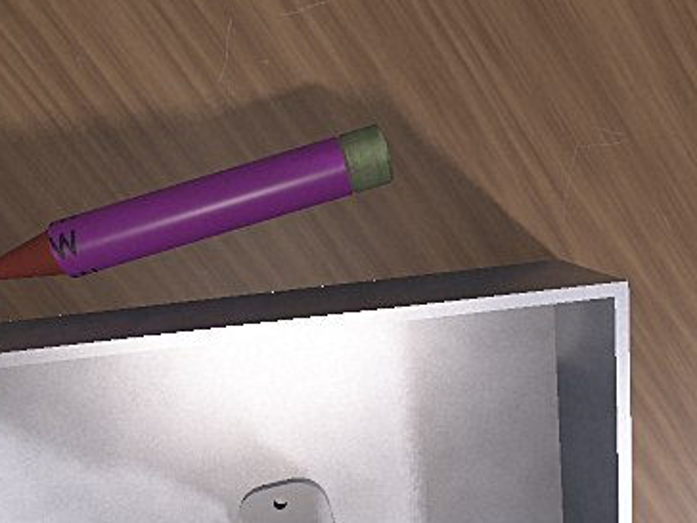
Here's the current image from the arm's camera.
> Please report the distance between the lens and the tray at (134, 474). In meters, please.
Around 0.183 metres.
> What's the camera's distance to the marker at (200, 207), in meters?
Approximately 0.162 metres.
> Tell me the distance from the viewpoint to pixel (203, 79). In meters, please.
Around 0.174 metres.
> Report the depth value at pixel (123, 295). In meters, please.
The camera is 0.180 metres from pixel (123, 295).
